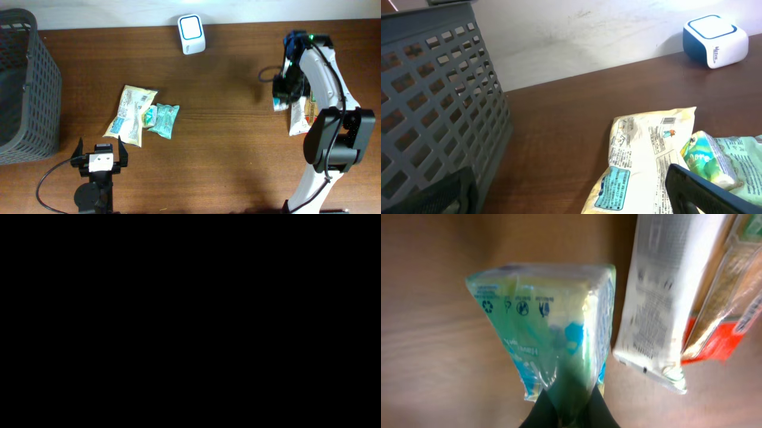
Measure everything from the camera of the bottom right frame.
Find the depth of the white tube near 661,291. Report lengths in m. 0.125 m
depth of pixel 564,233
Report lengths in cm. 14.4 cm
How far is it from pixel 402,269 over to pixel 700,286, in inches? 8.9 in
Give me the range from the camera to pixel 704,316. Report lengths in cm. 14.7 cm
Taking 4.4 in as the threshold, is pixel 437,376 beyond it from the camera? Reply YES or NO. YES
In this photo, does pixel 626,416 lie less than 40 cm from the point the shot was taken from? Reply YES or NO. YES
